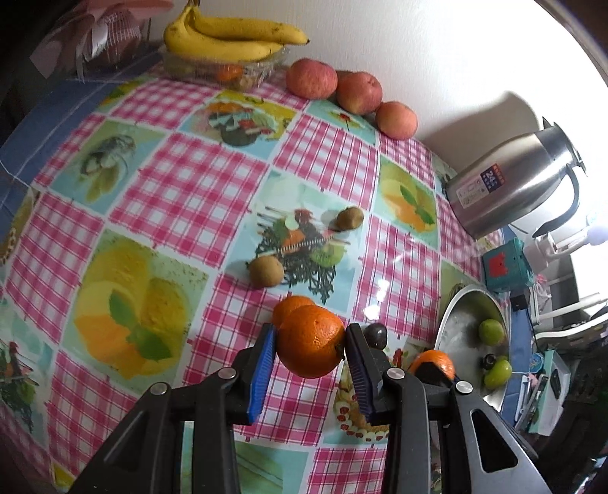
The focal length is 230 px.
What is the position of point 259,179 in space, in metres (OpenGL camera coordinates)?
(-0.049, 0.089, -0.218)

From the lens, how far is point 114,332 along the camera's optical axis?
5.18 inches

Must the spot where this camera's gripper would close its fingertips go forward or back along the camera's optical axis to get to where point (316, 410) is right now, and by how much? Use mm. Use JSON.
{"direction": "forward", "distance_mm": 42}

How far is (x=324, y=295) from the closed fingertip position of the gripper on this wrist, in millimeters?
79

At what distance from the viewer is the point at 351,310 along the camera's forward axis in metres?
0.213

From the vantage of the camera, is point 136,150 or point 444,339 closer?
point 136,150

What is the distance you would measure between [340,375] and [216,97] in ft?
1.180

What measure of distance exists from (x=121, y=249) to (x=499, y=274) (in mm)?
505

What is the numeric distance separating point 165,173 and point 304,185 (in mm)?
144

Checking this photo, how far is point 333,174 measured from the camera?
0.831 ft

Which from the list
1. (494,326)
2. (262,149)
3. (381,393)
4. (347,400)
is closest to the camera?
(381,393)

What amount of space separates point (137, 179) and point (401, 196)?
31.4 centimetres

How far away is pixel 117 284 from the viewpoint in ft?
0.470

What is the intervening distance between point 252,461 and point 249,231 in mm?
200

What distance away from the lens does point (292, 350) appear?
108 millimetres

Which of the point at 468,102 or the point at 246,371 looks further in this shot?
the point at 468,102

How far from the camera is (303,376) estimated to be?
0.113m

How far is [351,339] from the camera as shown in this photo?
0.101 m

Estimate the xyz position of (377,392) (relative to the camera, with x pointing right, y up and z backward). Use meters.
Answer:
(0.023, -0.042, -0.068)

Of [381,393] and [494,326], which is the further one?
[494,326]

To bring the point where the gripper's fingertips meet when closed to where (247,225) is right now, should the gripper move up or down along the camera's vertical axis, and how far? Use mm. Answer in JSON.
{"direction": "up", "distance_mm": 72}

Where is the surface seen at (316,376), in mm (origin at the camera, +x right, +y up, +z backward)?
(4, -57, -113)

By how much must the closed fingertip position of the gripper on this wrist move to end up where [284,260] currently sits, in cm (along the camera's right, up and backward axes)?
(-2.1, 4.1, -7.3)

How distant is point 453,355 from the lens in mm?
248

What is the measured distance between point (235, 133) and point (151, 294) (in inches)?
7.50

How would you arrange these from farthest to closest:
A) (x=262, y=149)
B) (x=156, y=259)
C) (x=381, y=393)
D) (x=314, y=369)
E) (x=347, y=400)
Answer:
(x=262, y=149), (x=347, y=400), (x=156, y=259), (x=314, y=369), (x=381, y=393)

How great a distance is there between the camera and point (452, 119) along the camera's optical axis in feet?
1.019
